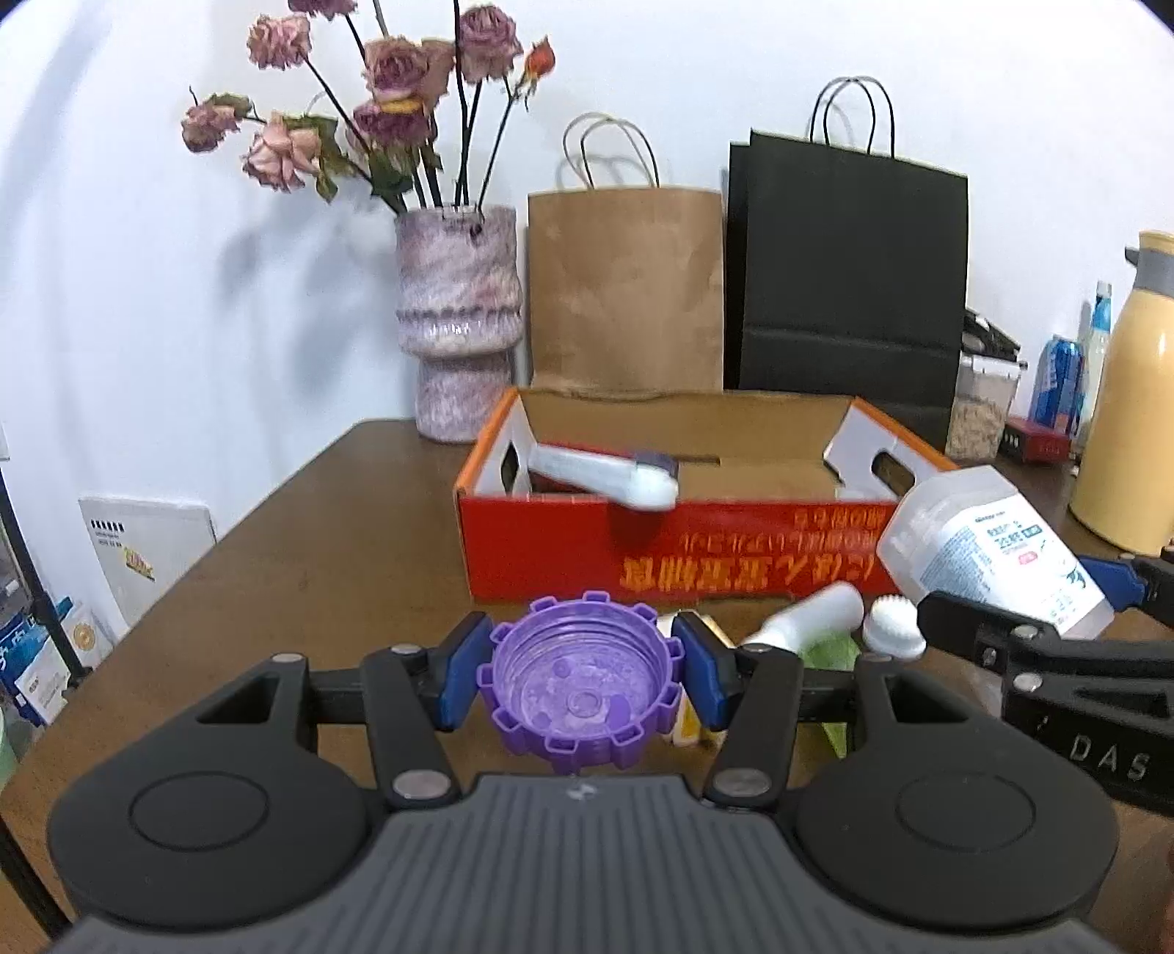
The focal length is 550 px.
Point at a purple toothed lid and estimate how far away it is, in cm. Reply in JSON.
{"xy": [582, 694], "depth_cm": 13.2}
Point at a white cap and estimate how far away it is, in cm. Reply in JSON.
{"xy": [891, 635], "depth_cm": 25.2}
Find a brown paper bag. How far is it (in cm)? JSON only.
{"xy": [624, 287], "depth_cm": 52.0}
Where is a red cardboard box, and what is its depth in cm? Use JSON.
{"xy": [734, 543], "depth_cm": 28.4}
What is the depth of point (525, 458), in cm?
44.1
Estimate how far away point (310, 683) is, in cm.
8.8
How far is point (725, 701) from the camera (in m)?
0.102
